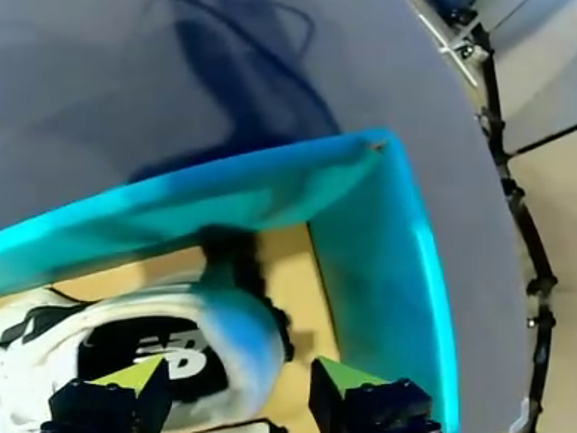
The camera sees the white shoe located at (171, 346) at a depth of 170 mm.
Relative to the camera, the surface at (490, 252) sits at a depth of 278 mm.
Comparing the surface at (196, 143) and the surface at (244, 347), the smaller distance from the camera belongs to the surface at (244, 347).
